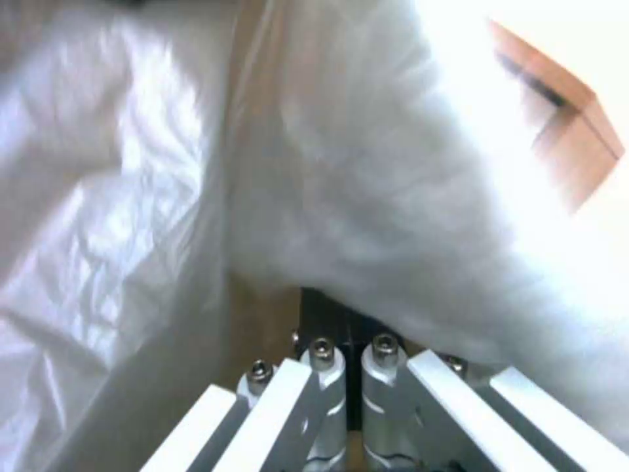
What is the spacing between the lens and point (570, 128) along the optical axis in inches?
9.28

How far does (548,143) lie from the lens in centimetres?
24.3
